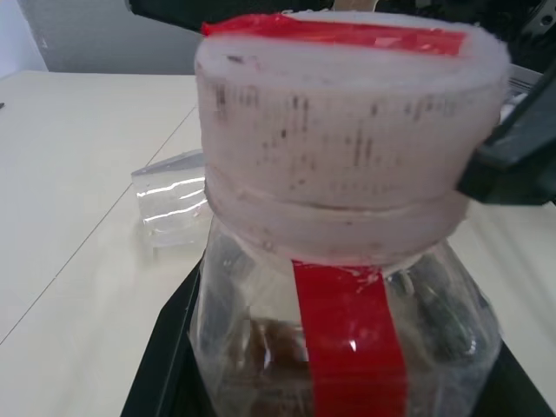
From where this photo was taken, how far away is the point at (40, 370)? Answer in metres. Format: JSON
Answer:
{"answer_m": 0.193}
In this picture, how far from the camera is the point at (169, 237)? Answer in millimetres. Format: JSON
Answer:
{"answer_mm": 252}
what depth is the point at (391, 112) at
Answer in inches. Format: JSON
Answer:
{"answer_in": 2.4}
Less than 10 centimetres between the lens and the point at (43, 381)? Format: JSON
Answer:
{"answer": false}
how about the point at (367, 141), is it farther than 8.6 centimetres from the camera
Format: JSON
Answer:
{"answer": false}
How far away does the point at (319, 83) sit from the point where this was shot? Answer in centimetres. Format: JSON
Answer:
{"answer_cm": 6.0}
